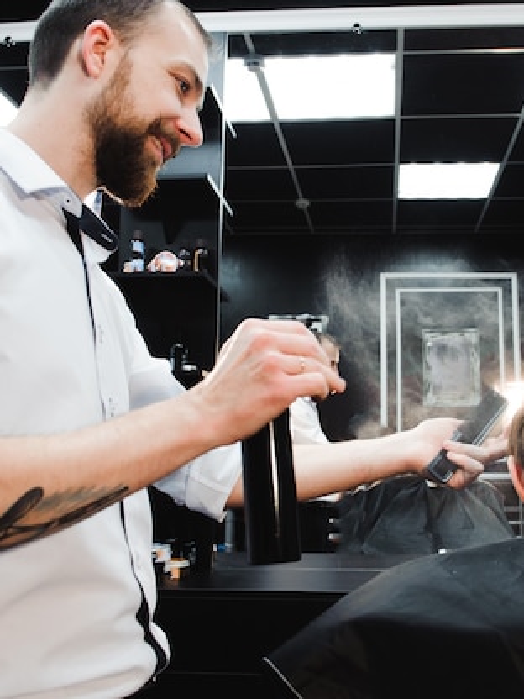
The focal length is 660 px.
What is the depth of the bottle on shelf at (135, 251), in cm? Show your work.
Endpoints: (139, 230), (132, 272)
Actual size ≈ 17.8 cm
Apparent size = √((139 - 132)² + (272 - 230)²) = 43 px
Distance = focal length · actual size / apparent size = 660 · 17.8 / 43 = 273.2 cm
